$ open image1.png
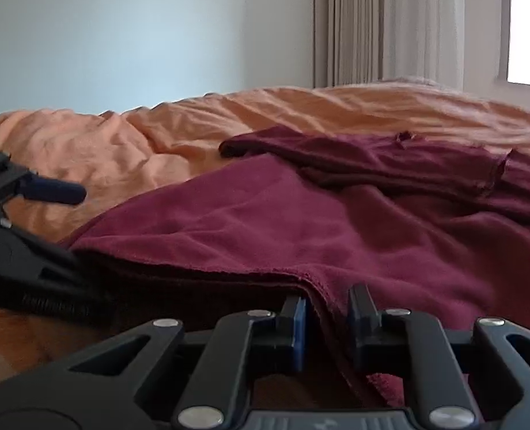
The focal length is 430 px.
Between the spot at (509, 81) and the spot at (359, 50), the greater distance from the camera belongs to the spot at (359, 50).
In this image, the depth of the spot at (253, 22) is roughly 8.2 feet.
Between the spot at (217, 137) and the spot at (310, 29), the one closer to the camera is the spot at (217, 137).
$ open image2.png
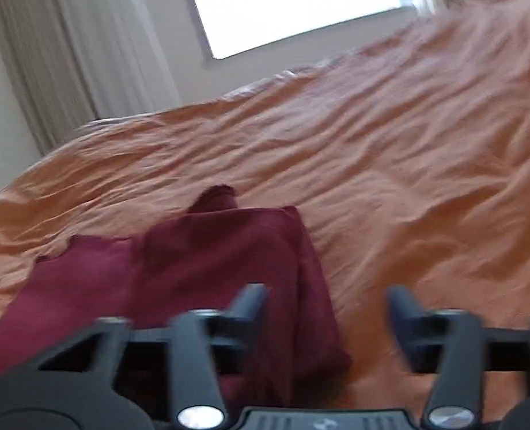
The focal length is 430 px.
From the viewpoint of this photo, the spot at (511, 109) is 1.2 feet away.
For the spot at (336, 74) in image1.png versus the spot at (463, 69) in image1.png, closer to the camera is the spot at (463, 69) in image1.png.
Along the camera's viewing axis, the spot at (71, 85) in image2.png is 8.7 feet out.
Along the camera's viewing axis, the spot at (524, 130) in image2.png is 1.0 feet out.
